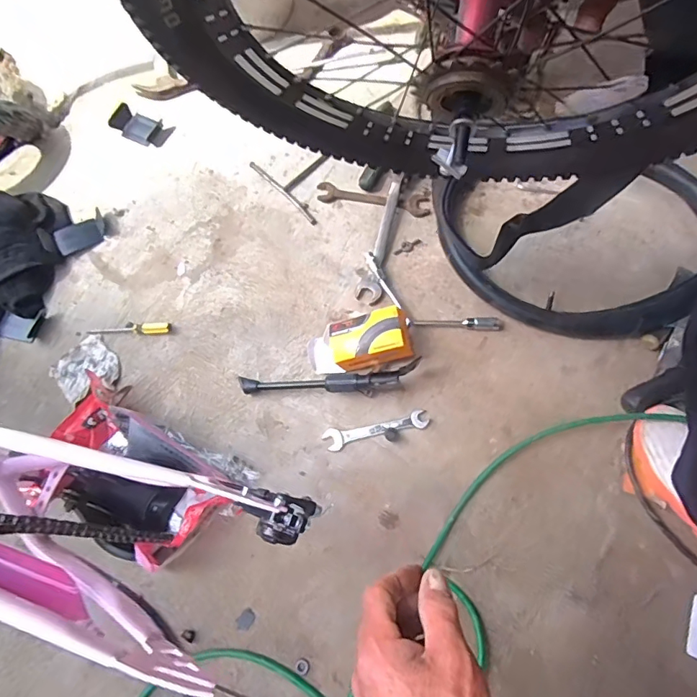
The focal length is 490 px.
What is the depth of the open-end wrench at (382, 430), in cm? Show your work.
Opposite edges: (322, 440), (430, 418)
Physical size across the view ~ 16.0 cm
Size in pixels = sqrt((430 - 322)**2 + (440 - 418)**2) = 110 px
Depth = focal length * physical size / size in pixels = 490 * 16.0 / 110 = 71.3 cm
